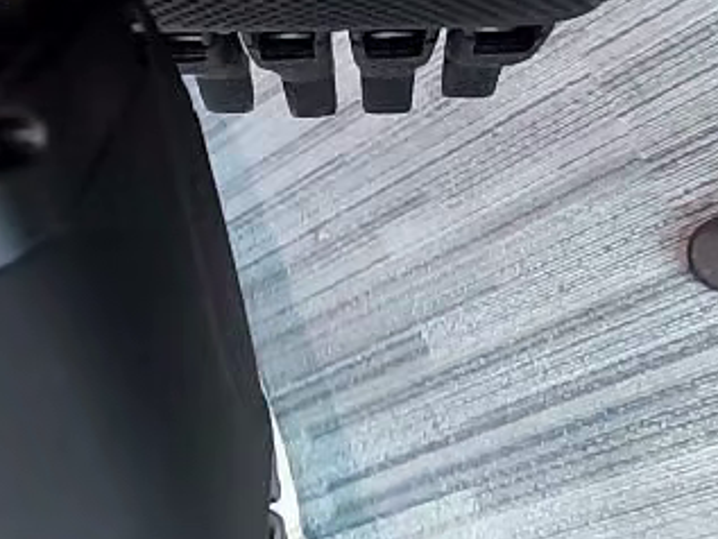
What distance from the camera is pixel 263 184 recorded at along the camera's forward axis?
711mm

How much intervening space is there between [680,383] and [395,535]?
0.904 ft

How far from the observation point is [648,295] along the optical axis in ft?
1.849

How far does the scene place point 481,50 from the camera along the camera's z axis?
10.6 centimetres

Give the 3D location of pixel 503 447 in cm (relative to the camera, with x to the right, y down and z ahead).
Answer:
(12.2, 14.9, 60.5)

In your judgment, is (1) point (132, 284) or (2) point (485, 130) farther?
(2) point (485, 130)

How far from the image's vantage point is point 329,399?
0.671 m

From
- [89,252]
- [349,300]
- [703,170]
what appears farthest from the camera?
[349,300]

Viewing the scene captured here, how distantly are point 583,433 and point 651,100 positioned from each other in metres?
0.276

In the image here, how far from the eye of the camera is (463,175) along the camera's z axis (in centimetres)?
62.5

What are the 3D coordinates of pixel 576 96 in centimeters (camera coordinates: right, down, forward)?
(18.7, -14.9, 58.8)

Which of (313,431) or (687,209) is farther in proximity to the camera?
(313,431)

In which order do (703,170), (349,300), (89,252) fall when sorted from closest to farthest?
(89,252), (703,170), (349,300)

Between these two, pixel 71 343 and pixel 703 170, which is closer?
pixel 71 343

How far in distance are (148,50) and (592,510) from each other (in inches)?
23.44

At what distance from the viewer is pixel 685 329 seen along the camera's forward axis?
554mm

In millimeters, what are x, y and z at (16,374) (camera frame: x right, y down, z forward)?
(-24, 7, 47)

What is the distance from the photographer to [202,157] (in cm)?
7.2

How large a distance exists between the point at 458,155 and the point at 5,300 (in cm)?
60.4

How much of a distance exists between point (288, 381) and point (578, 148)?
1.148 feet

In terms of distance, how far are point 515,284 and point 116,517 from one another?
22.49 inches

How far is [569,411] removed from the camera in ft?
1.923

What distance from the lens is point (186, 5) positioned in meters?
0.065
